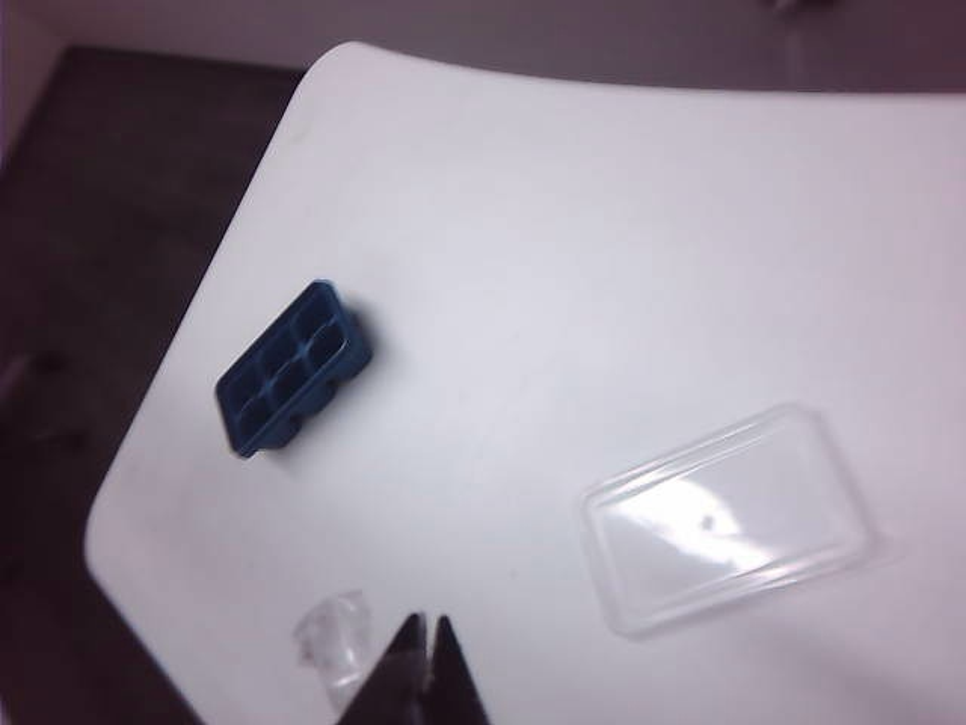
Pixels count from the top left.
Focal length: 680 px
Depth to the lid, please. Give it in inches.
11.5
Depth to the ice cube tray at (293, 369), please. Give it in inches.
17.3
The ice cube tray on the left side of the tool? Return a boolean.
True
Is the lid located at the right of the gripper, in this picture? Return a boolean.
True
